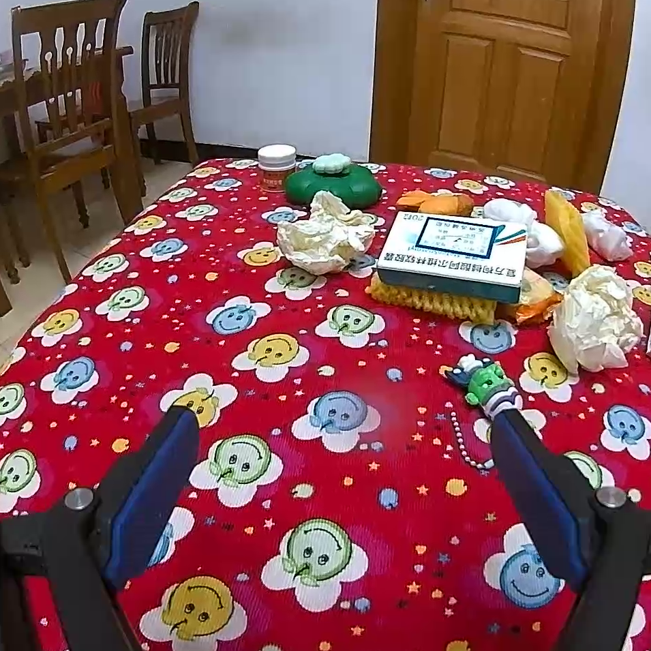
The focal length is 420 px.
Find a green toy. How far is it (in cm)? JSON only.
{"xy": [353, 184], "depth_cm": 39.8}
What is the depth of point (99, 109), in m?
1.12
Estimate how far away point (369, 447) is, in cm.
18.4
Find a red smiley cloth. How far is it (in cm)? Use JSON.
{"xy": [345, 565], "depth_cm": 13.8}
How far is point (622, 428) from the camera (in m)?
0.19
